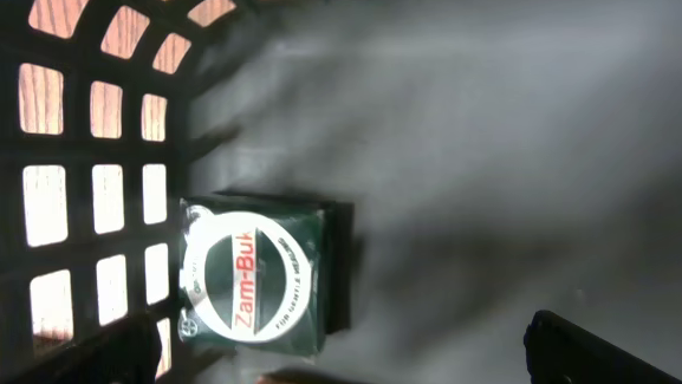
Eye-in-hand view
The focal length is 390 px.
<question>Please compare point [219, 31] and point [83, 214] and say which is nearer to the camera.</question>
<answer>point [83, 214]</answer>
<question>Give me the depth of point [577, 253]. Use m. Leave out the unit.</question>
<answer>0.154</answer>
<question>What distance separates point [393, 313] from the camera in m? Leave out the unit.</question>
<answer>0.170</answer>
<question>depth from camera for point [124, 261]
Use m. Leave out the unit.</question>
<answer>0.148</answer>
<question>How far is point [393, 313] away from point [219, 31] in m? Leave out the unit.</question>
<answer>0.144</answer>
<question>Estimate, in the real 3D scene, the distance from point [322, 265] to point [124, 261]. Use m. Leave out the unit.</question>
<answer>0.077</answer>
